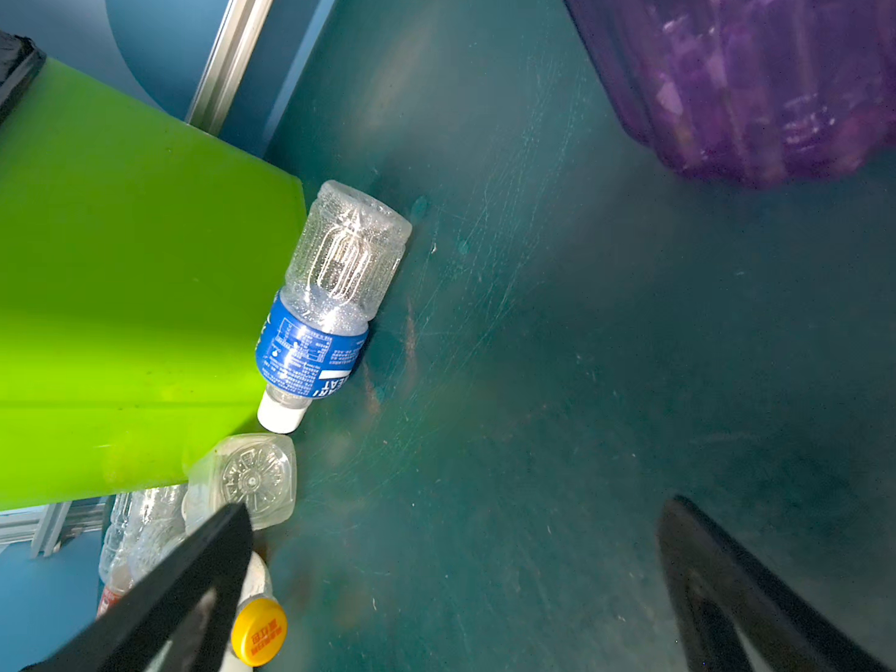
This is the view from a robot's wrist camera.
With y measured upward from the image's bottom edge, which of the blue-labelled bottle at [325, 310] or the blue-purple ribbed vase at [791, 58] comes first when sorting by y descending?
The blue-purple ribbed vase
If you push the blue-purple ribbed vase at [791, 58] sideways from its left side, as seen from the camera, does it move toward the gripper or away from the gripper?
Away from the gripper
If the blue-labelled bottle at [325, 310] got shoved away from the blue-purple ribbed vase at [791, 58], would it move to the right from the camera's view?
No
